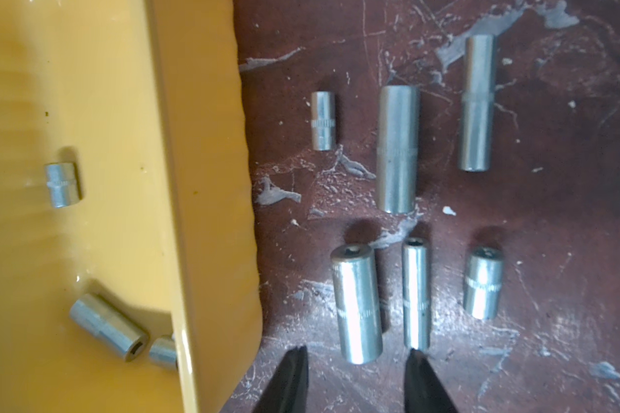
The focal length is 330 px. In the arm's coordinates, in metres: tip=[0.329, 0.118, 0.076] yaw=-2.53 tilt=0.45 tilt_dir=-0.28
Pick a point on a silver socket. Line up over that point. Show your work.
Silver socket: at (351, 258)
Where the gripper would land: (394, 273)
Error right in the picture ≈ -0.016 m
Error up in the picture ≈ 0.011 m
Picture right, in the arm's axes = (cos(yaw), sin(yaw)) = (cos(-2.53), sin(-2.53)) = (-0.819, -0.574)
Picture up, in the arm's axes = (-sin(yaw), cos(yaw)) = (0.574, -0.819)
Move = error right · picture right + error up · picture up = -0.016 · (-0.819, -0.574) + 0.011 · (0.574, -0.819) = (0.019, 0.000) m
New position = tip + move = (0.329, 0.118) + (0.019, 0.000) = (0.348, 0.118) m
Length of the move = √(0.019² + 0.000²) = 0.019 m
Lined up before moving (within 0.02 m)? 0.019 < 0.02, so yes
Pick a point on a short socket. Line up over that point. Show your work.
Short socket: at (486, 264)
Where the gripper would land: (394, 273)
Error right in the picture ≈ 0.039 m
Error up in the picture ≈ 0.014 m
Picture right, in the arm's axes = (cos(yaw), sin(yaw)) = (cos(-2.53), sin(-2.53)) = (-0.819, -0.574)
Picture up, in the arm's axes = (-sin(yaw), cos(yaw)) = (0.574, -0.819)
Move = error right · picture right + error up · picture up = 0.039 · (-0.819, -0.574) + 0.014 · (0.574, -0.819) = (-0.024, -0.034) m
New position = tip + move = (0.329, 0.118) + (-0.024, -0.034) = (0.305, 0.084) m
Length of the move = √((-0.024)² + (-0.034)²) = 0.042 m
Lined up before moving (within 0.02 m)? 0.042 ≥ 0.02, so no
